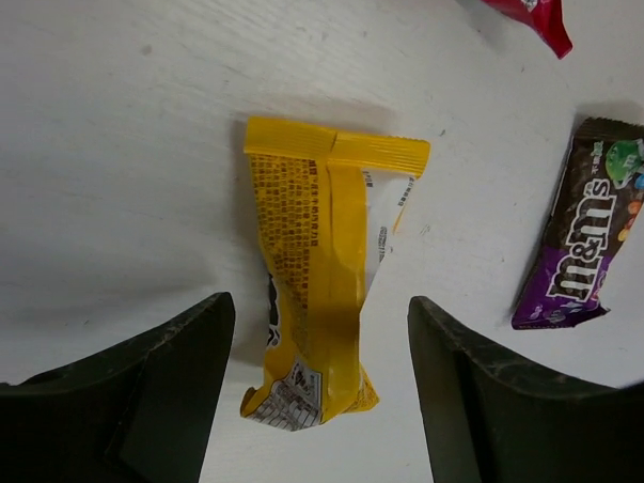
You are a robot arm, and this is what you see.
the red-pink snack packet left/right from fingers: right 7.6cm
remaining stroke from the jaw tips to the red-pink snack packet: 7.4cm
